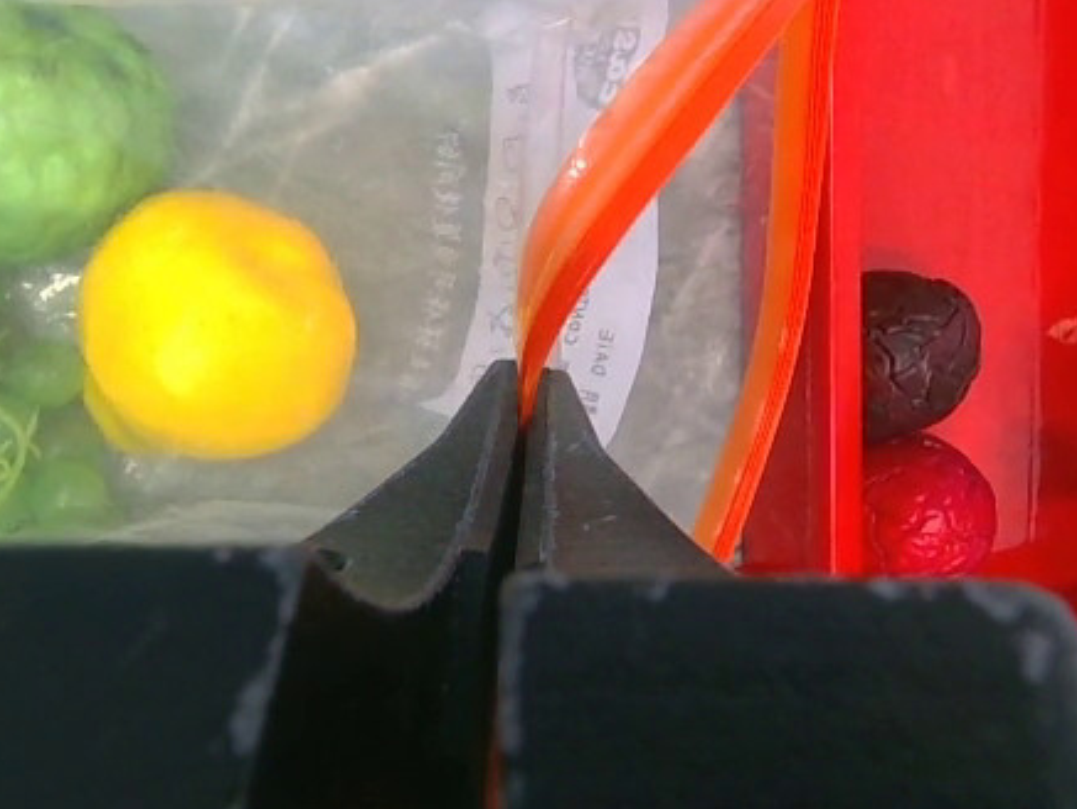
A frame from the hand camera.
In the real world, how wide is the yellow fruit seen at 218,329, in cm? approx. 6.8 cm
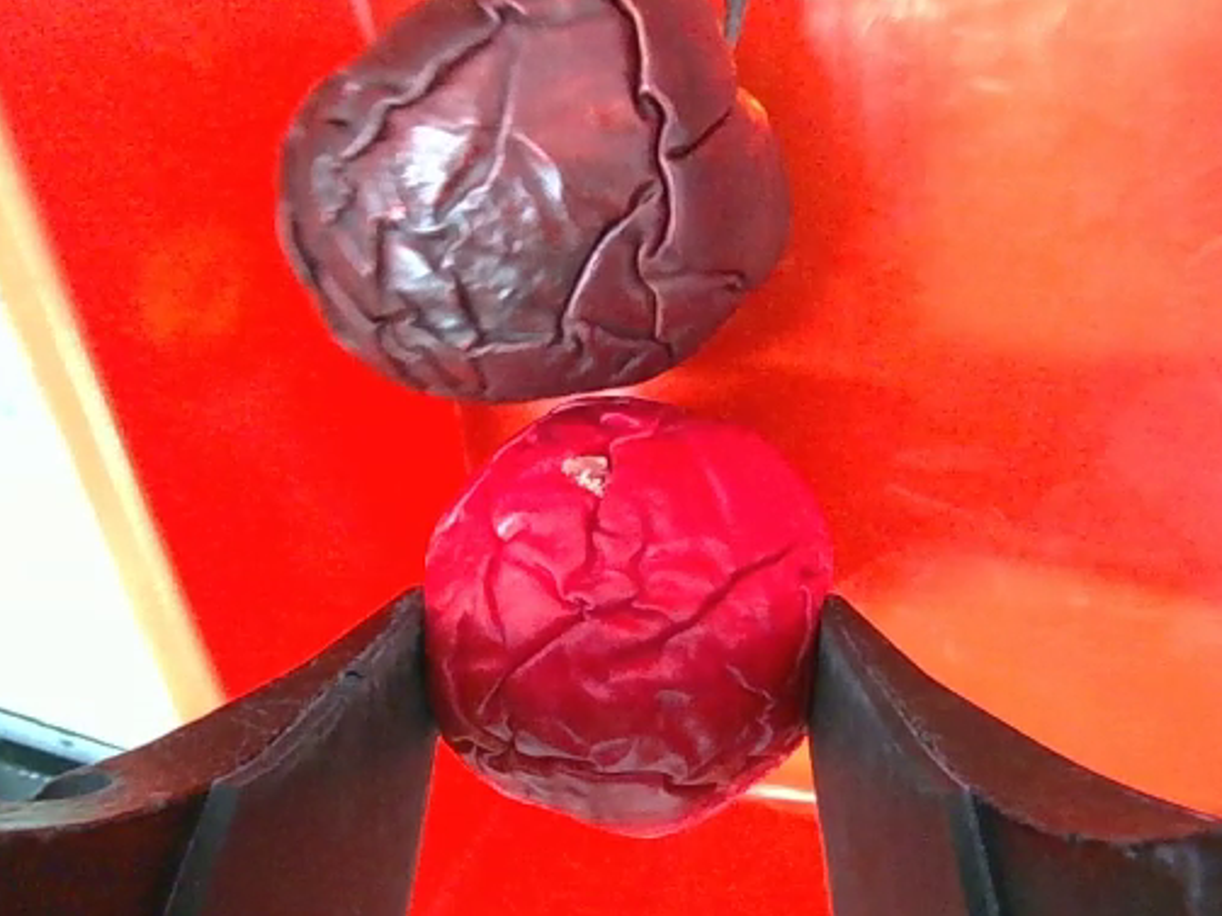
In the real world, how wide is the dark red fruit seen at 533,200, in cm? approx. 6.3 cm
